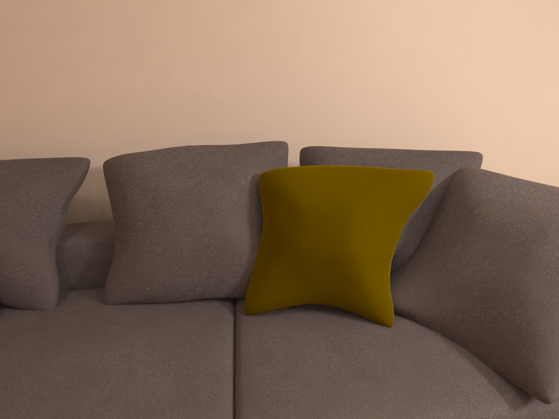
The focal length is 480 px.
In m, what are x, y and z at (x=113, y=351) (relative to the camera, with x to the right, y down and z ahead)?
(-0.54, 0.46, 1.56)

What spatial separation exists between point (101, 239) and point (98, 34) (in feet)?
3.12

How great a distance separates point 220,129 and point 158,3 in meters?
0.63

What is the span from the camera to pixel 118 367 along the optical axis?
4.86 feet

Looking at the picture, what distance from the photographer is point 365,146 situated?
8.21 feet

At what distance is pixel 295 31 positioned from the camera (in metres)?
2.30

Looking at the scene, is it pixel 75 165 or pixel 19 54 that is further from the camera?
pixel 19 54

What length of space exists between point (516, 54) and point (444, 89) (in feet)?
1.28

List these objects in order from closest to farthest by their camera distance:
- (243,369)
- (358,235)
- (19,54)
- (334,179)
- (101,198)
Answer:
(243,369)
(358,235)
(334,179)
(19,54)
(101,198)

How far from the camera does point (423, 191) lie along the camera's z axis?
166cm

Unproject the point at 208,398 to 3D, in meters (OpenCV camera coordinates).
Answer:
(-0.20, 0.53, 1.36)

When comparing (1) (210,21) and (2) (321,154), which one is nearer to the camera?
(2) (321,154)

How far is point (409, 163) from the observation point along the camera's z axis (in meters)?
1.90

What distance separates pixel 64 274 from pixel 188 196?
0.71 meters

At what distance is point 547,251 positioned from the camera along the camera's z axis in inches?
53.9

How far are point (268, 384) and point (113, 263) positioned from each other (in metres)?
0.87

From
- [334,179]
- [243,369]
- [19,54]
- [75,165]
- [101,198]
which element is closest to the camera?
[243,369]

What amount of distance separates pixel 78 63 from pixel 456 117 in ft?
6.14

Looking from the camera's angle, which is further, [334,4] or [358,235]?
[334,4]

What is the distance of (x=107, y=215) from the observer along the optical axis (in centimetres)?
250

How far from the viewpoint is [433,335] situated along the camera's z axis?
154 centimetres

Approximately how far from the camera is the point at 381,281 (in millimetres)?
1611

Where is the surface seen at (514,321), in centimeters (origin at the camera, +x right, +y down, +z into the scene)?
(66, 31, 135)
